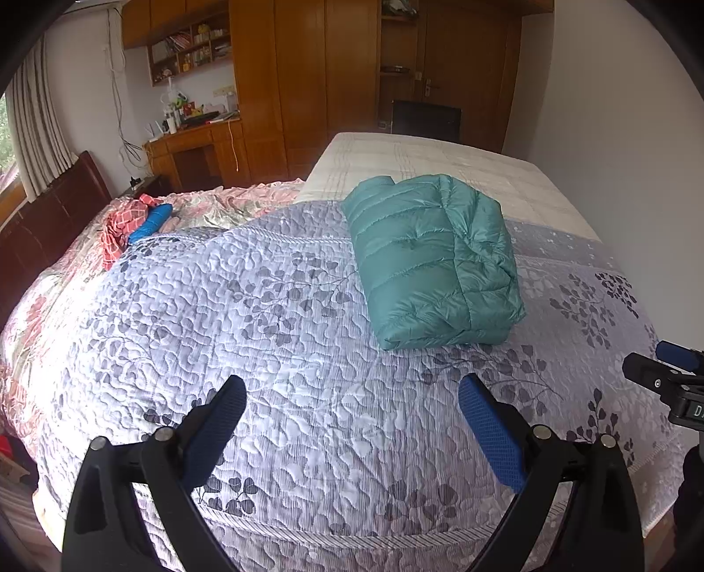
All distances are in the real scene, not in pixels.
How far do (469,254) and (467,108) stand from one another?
2.73m

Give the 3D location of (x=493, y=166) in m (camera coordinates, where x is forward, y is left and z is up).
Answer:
(0.896, -0.558, 0.480)

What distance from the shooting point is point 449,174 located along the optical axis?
2.586 feet

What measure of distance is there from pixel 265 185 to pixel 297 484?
1427 millimetres

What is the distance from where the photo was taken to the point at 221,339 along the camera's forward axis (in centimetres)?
35.5

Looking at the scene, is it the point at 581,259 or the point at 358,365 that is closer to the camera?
the point at 358,365

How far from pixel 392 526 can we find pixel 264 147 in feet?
8.03

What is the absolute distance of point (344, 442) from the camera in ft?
0.88

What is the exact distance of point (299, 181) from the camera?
1370mm

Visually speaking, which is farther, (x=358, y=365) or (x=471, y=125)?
(x=471, y=125)

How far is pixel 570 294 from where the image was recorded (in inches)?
17.16

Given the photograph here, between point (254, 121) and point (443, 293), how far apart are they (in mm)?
2274

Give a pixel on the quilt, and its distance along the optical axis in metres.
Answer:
(286, 352), 0.341 metres

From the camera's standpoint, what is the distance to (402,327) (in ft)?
0.86

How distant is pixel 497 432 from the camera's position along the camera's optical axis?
71 mm

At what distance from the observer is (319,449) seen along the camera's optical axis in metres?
0.26

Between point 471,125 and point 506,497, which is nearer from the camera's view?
point 506,497

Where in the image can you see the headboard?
(57, 219)

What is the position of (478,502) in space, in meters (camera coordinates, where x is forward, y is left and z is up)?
(0.204, -0.143, -0.239)
